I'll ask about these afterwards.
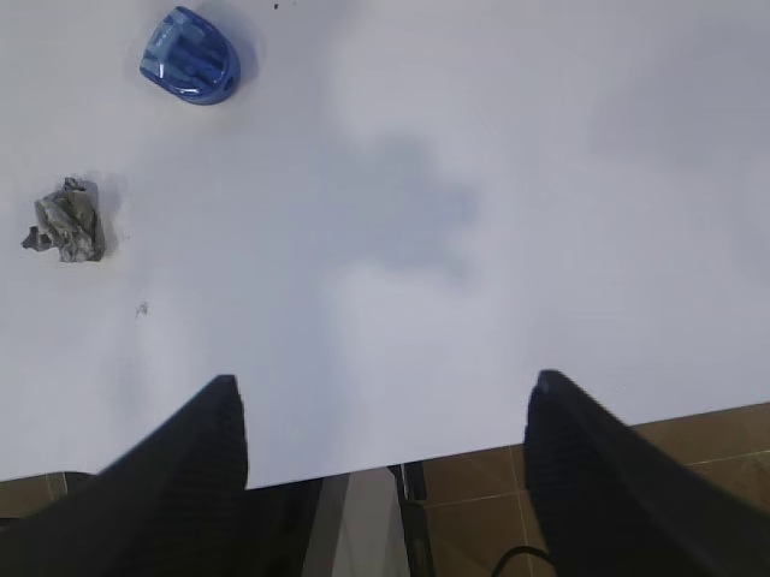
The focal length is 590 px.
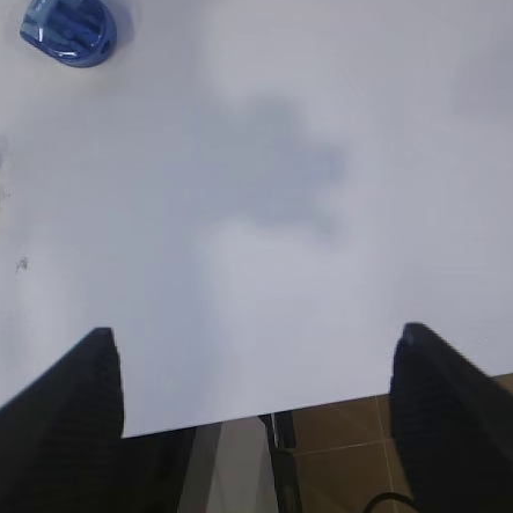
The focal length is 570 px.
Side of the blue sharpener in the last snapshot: left.
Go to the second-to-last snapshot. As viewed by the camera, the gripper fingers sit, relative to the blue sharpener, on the right.
